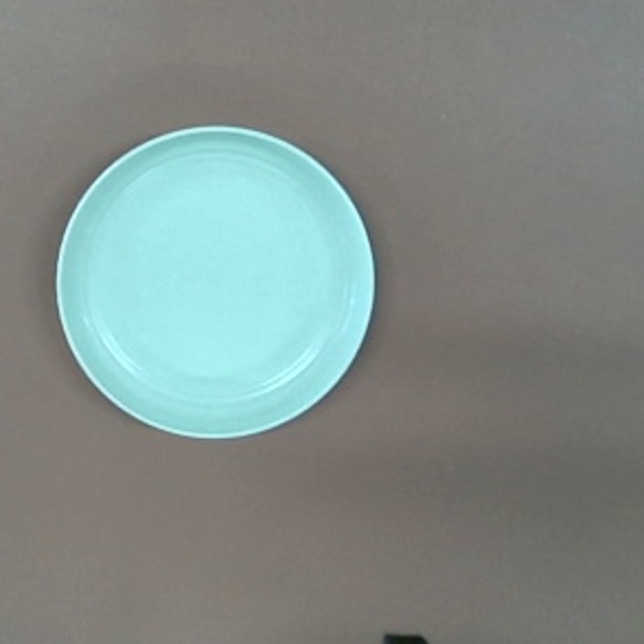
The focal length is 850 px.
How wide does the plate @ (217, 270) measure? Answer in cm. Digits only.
19.8
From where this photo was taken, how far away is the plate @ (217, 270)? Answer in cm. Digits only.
54.9
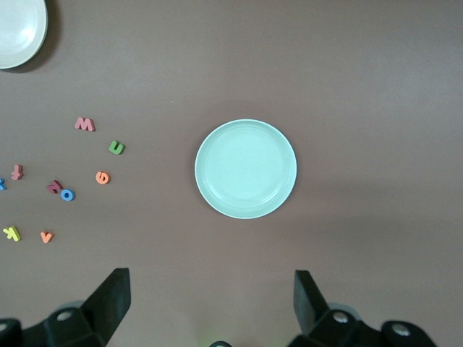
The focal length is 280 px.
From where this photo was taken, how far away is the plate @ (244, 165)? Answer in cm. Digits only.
56.6
